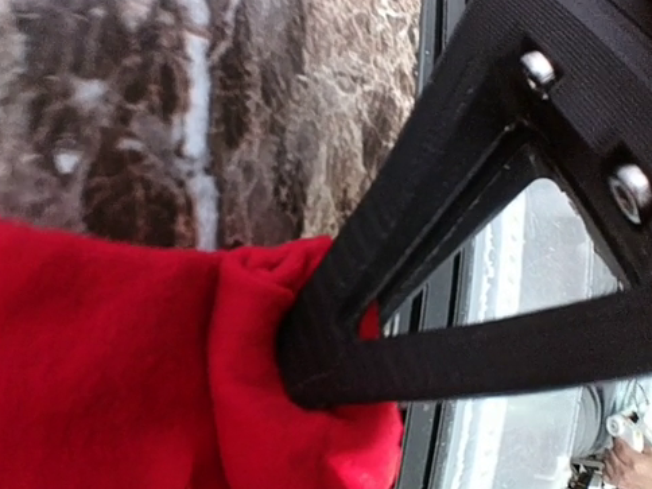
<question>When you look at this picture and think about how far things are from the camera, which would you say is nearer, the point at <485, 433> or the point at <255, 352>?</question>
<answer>the point at <255, 352></answer>
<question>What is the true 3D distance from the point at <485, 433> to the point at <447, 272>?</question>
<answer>around 3.6in</answer>
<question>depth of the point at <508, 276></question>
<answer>around 8.5in</answer>
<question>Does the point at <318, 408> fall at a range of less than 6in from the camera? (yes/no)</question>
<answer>yes</answer>
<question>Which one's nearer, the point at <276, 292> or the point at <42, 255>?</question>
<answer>the point at <42, 255></answer>
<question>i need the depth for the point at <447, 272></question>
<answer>around 6.5in</answer>
